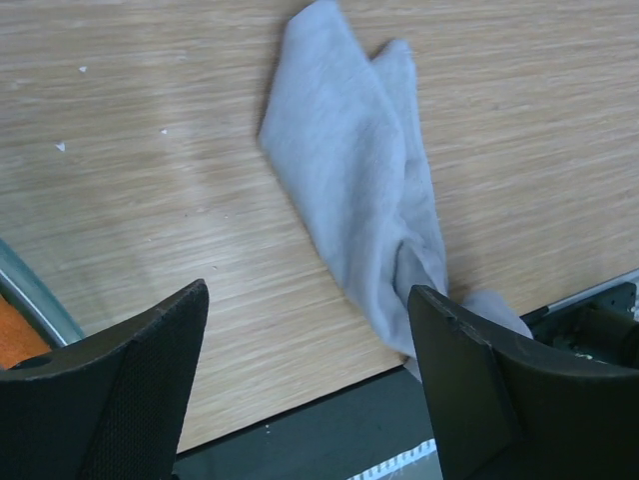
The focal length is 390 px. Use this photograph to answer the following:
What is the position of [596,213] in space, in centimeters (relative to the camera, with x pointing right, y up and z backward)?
(34.2, 3.6, -48.1)

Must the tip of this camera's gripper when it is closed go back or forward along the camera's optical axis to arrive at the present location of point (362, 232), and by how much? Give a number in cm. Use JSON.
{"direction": "forward", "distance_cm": 18.5}

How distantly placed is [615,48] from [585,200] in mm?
168

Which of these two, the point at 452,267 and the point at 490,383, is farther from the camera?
the point at 452,267

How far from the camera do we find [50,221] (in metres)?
0.264

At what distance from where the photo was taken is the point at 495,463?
81mm

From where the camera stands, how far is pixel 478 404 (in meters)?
0.087

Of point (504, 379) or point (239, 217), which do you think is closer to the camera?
point (504, 379)

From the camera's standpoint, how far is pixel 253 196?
12.33 inches

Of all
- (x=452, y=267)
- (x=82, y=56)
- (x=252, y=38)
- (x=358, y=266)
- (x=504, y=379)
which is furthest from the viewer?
(x=452, y=267)

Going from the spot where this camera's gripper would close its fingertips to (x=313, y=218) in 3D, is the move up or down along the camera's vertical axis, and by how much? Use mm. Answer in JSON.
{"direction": "up", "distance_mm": 38}

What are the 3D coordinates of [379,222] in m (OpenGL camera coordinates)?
(0.050, 0.017, -0.331)

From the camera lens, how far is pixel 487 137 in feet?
1.279

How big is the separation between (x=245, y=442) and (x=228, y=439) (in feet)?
0.054

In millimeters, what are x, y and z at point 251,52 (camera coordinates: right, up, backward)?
(-51, 140, -288)

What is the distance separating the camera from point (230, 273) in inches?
12.61

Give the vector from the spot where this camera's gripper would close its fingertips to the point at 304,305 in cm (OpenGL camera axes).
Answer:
(-1.1, -3.9, -20.4)

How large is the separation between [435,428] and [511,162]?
364 mm

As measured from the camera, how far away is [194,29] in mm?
271

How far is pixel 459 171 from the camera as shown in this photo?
386 mm

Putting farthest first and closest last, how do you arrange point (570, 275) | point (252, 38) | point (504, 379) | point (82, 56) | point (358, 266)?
point (570, 275) → point (358, 266) → point (252, 38) → point (82, 56) → point (504, 379)

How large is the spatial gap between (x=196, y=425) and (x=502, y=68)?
43.7cm

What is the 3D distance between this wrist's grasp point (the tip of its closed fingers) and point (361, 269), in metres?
0.193

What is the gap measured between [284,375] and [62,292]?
7.64 inches

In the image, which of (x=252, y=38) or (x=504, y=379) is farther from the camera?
(x=252, y=38)

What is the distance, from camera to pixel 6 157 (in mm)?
247

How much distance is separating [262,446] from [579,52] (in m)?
0.516
